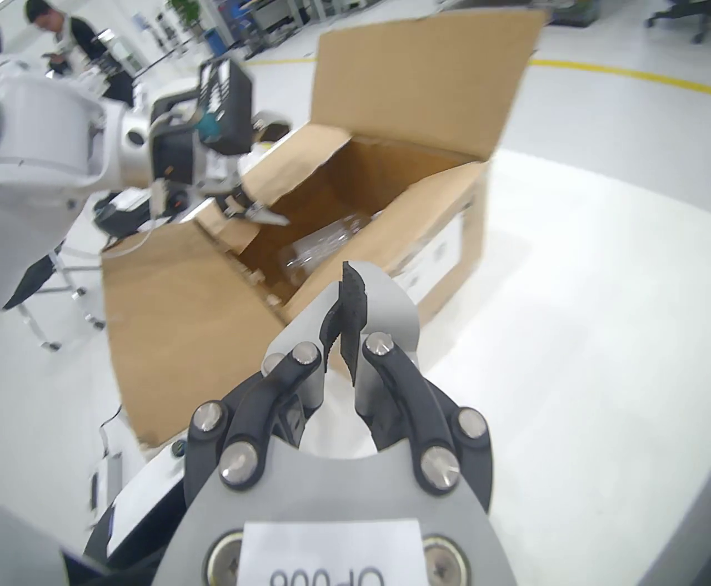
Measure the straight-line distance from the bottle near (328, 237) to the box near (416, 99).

22.4 cm.

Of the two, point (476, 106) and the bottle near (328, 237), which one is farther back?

The bottle near (328, 237).

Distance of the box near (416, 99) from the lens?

30.5 cm.

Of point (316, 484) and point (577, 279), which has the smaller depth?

Point (316, 484).

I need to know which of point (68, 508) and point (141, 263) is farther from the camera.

Point (68, 508).

